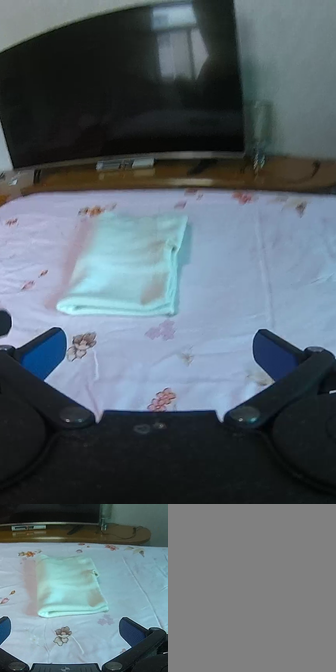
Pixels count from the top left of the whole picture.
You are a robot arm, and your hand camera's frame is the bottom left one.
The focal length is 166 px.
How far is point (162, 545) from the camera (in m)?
1.508
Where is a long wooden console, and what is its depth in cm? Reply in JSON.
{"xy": [43, 535], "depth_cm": 120.3}
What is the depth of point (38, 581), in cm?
50.0
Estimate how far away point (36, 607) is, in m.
0.444
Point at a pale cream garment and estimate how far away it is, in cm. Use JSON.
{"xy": [69, 586], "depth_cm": 48.3}
